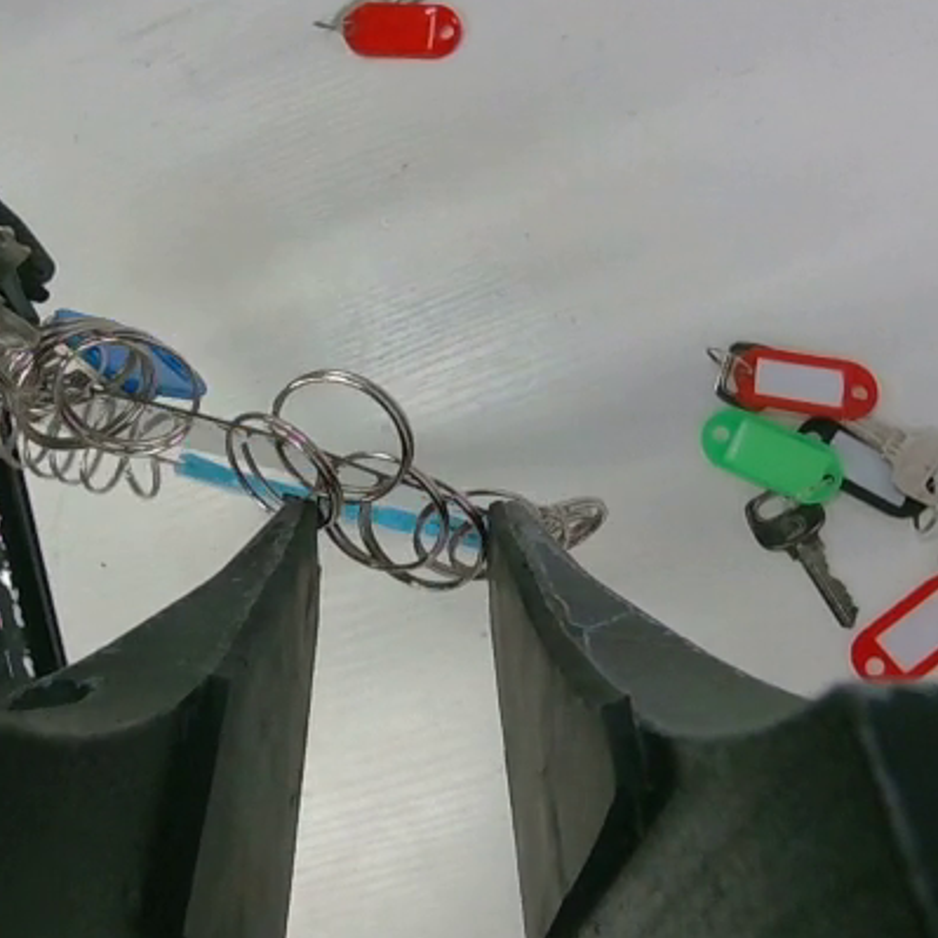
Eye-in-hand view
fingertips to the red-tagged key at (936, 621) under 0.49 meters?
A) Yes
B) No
A)
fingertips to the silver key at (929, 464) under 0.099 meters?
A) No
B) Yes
A)
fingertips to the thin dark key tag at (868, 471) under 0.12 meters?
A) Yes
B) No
B)
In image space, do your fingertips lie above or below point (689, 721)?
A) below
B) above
B)
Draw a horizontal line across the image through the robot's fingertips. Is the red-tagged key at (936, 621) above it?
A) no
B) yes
A)
